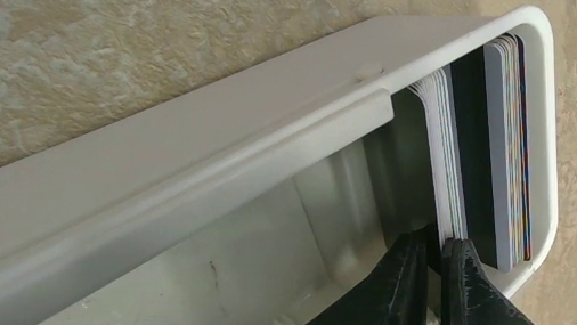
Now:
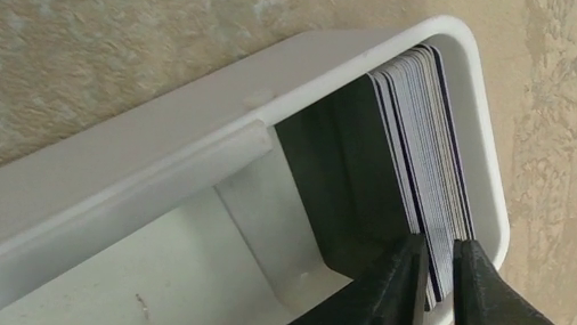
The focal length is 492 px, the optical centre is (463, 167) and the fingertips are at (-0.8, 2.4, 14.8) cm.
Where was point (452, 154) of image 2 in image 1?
[521, 146]
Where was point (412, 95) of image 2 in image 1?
[497, 82]
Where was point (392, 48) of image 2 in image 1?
[488, 33]
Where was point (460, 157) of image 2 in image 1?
[528, 150]
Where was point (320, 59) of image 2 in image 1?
[422, 38]
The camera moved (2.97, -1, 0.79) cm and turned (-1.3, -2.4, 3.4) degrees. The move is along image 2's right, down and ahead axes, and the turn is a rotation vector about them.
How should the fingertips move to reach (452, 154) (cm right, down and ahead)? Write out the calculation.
Same point in image 1: (521, 146)
Lens distortion: small
With the camera's turn undone = (521, 146) rotated by (1.3, 2.4, -3.4) degrees = (540, 131)
Shift in x = 540 - 452 = 88 px
Pixels from centre = 540 - 463 = 77 px
Depth = (focal length × move right - pixels from centre × move ahead) / shift = (492 × 2.97 - 77 × 0.79) / 88 = (1461.24 - 60.83) / 88 = 1400.41 / 88 = 15.9 cm
Right of the camera = (x - centre x) × depth / focal length = (452 - 463) × 15.9 / 492 = -0.4 cm
Down from the camera = (y - centre y) × depth / focal length = (154 - 167) × 15.9 / 492 = -0.4 cm
Offset = (right, down, depth) - fingertips = (-0.4, -0.4, 15.9) - (-0.8, 2.4, 14.8) = (0.4, -2.8, 1.1) cm
Between the fingers? no
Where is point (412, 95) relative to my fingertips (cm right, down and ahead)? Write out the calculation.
Same point in image 1: (497, 82)
Lens distortion: small
With the camera's turn undone = (497, 82) rotated by (1.3, 2.4, -3.4) degrees = (512, 68)
Shift in x = 512 - 412 = 100 px
Pixels from centre = 512 - 463 = 49 px
Depth = (focal length × move right - pixels from centre × move ahead) / shift = (492 × 2.97 - 49 × 0.79) / 100 = (1461.24 - 38.71) / 100 = 1422.53 / 100 = 14.2 cm
Right of the camera = (x - centre x) × depth / focal length = (412 - 463) × 14.2 / 492 = -1.5 cm
Down from the camera = (y - centre y) × depth / focal length = (95 - 167) × 14.2 / 492 = -2.1 cm
Offset = (right, down, depth) - fingertips = (-1.5, -2.1, 14.2) - (-0.8, 2.4, 14.8) = (-0.7, -4.5, -0.6) cm
Between the fingers? no
